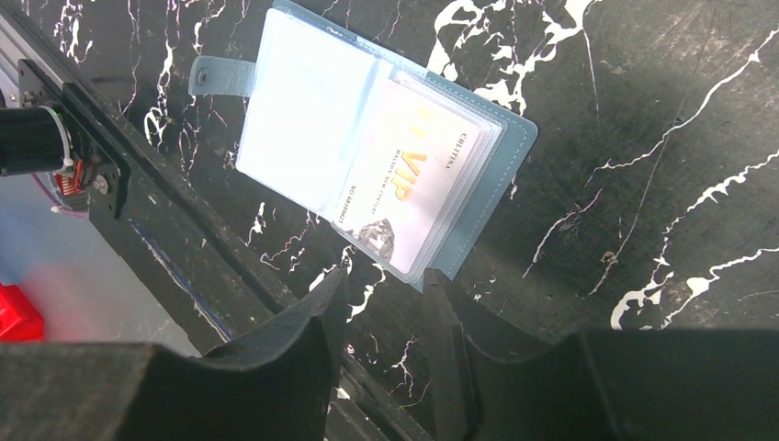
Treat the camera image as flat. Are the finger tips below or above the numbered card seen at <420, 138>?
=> The finger tips appear below the numbered card seen at <420, 138> in the camera image.
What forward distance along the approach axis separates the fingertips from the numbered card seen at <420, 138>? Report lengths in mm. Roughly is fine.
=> Still 71 mm.
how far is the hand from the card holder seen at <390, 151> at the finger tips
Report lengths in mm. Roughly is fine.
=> About 74 mm from the card holder seen at <390, 151>.
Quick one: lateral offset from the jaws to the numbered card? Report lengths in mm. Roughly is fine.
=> 17 mm to the right to line up with the numbered card.
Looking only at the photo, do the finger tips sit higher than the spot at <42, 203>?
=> No.
